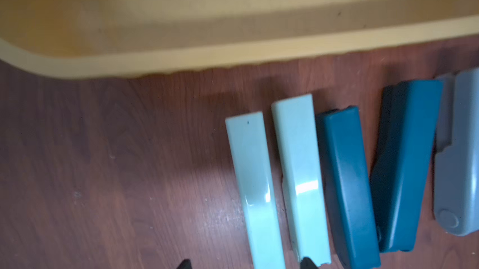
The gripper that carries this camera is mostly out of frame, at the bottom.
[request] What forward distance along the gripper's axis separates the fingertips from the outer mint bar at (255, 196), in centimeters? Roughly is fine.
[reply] 5 cm
